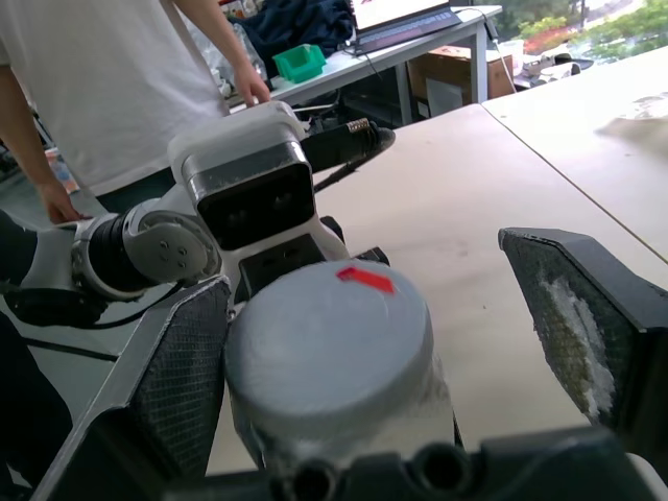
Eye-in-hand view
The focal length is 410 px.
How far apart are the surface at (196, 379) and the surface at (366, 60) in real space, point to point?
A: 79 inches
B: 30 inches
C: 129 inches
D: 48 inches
D

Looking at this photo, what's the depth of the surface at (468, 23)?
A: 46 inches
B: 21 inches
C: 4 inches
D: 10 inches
A

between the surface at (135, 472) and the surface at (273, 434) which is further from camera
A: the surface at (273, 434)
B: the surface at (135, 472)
A

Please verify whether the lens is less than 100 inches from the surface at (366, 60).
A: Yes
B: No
A

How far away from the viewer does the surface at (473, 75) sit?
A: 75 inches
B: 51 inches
B

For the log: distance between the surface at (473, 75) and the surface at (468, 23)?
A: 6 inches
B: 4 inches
A

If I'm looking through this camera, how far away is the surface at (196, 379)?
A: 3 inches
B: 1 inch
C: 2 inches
A

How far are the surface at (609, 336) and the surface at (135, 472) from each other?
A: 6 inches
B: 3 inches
B

